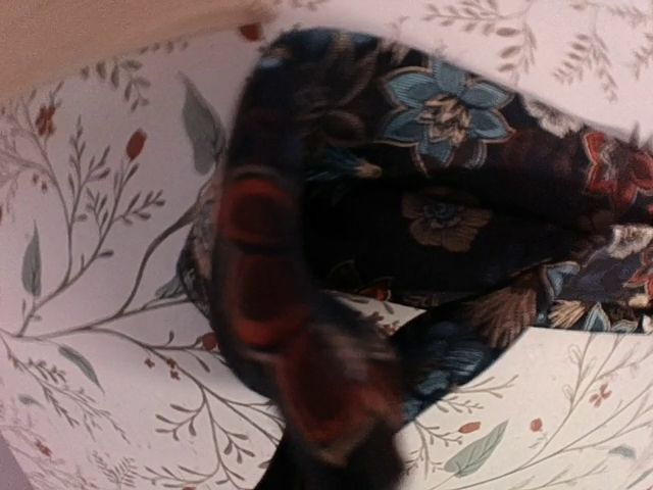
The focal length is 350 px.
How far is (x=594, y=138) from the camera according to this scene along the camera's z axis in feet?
0.279

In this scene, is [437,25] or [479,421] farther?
[479,421]

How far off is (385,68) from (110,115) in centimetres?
8.9

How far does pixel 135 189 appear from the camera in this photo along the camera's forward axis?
10.0 centimetres

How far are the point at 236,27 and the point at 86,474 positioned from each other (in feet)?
0.746

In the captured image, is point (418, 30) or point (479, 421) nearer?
point (418, 30)

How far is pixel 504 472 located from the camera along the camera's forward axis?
113mm

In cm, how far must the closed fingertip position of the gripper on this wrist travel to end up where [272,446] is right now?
4.0

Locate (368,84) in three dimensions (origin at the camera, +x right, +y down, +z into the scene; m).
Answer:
(0.012, -0.043, 0.089)

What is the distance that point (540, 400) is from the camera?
0.106 meters

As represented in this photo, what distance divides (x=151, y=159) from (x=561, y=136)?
12.7 cm

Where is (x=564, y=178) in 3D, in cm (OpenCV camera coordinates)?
(7.2, -1.9, 8.6)

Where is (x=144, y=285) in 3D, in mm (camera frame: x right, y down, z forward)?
(-60, 15, 106)

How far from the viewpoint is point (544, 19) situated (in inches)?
3.20

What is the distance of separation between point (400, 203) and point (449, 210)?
15 mm

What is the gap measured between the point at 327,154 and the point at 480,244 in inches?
2.01

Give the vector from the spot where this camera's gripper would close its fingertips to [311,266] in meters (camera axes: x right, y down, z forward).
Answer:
(-0.004, -0.044, 0.006)

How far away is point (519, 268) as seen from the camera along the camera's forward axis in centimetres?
9.3

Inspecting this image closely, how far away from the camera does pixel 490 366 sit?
0.338ft

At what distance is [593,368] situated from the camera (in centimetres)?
10.2

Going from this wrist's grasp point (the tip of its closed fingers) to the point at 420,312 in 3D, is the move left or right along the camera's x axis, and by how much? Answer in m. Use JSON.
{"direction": "right", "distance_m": 0.029}

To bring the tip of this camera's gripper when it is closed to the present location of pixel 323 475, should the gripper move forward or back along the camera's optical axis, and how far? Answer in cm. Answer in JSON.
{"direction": "back", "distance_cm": 3.4}

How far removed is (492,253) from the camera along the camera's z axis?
9.4cm

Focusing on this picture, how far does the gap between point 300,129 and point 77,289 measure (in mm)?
102
